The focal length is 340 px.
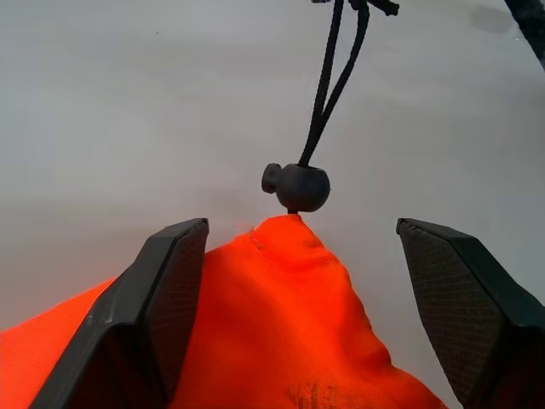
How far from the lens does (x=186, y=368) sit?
0.262ft

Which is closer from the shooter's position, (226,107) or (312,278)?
(312,278)

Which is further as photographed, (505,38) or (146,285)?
(505,38)

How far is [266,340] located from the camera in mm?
94

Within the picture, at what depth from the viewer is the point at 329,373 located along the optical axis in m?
0.082

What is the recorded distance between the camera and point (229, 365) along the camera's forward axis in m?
0.085

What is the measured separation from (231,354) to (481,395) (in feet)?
0.186

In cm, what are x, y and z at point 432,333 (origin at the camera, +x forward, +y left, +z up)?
(8.3, -4.0, -3.2)

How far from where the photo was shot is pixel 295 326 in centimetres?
9.4

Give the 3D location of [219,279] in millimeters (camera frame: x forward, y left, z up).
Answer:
(101, 16, -22)

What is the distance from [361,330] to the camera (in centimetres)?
9.4

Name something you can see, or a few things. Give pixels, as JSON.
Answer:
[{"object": "thin dark cord", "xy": [326, 72]}, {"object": "small round black cord stopper", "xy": [299, 187]}]

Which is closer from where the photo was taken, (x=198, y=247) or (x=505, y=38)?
(x=198, y=247)

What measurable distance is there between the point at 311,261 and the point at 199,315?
0.120ft

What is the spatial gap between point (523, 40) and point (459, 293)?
14.67 inches

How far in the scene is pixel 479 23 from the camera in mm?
324

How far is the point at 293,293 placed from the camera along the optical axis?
0.102 metres
